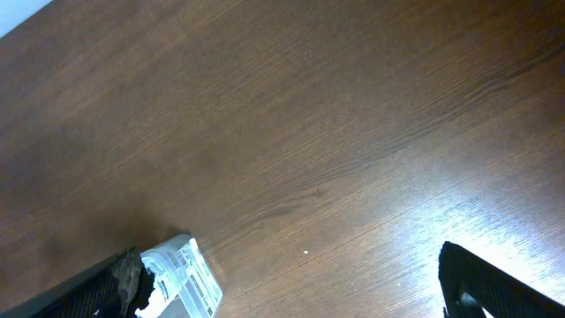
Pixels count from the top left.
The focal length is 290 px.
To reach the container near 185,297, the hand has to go left.
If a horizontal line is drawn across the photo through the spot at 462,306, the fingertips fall above it.
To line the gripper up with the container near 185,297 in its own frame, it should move 10 cm to the left and 20 cm down.
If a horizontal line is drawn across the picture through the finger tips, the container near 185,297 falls below it.
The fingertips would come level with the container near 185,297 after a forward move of 15 cm.
